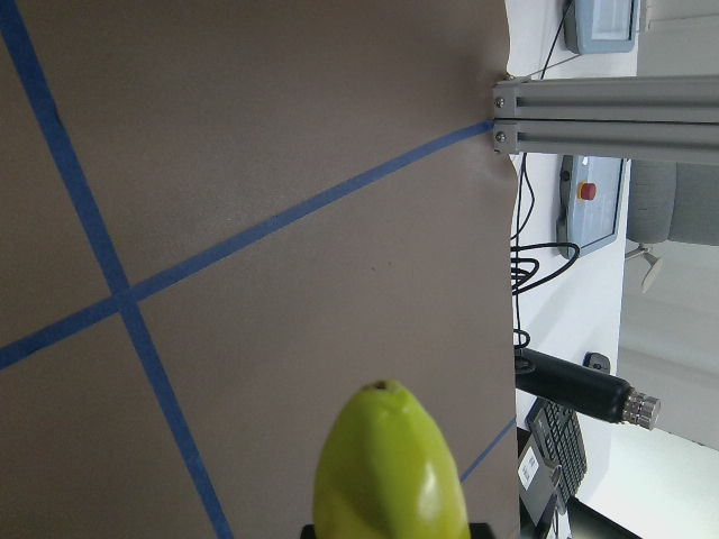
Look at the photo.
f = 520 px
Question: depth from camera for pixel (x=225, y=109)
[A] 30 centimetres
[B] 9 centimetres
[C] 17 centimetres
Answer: A

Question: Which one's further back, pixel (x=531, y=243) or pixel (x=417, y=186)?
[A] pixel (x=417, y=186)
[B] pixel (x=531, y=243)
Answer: B

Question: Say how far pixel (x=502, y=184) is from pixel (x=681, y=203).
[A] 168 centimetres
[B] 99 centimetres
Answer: A

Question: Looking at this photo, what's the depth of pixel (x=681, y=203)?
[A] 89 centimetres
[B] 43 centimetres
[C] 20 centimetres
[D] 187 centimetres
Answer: D

